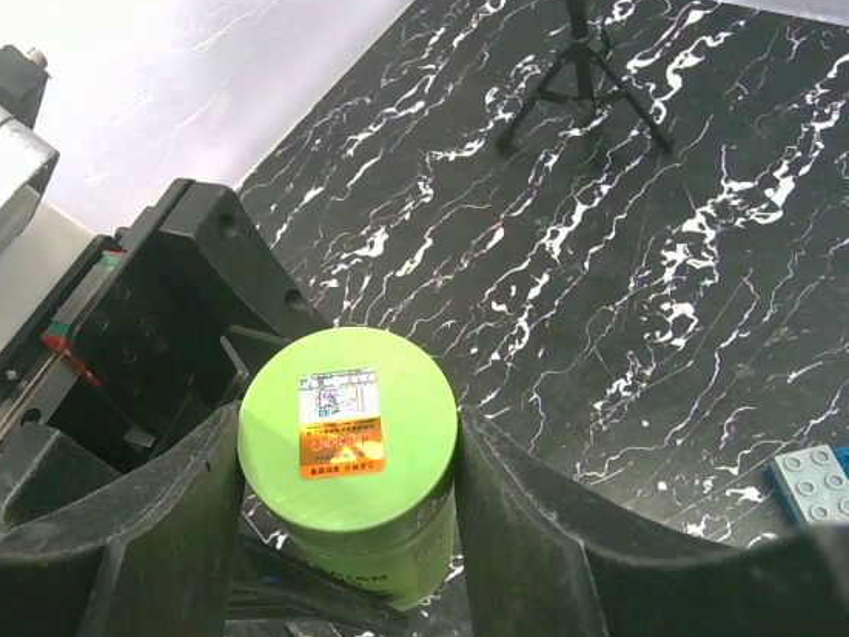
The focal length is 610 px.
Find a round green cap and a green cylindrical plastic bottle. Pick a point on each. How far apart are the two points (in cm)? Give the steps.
Round green cap: at (375, 366), depth: about 13.9 cm
Green cylindrical plastic bottle: at (347, 417), depth: about 13.3 cm
Offset in the image plane: about 1.3 cm
Depth offset = 13.9 - 13.3 = 0.6 cm
Distance = sqrt(offset in the image plane^2 + depth offset^2) = sqrt(1.3^2 + 0.6^2) = 1.4 cm
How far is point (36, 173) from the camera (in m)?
0.109
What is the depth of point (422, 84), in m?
0.733
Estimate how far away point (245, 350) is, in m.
0.193
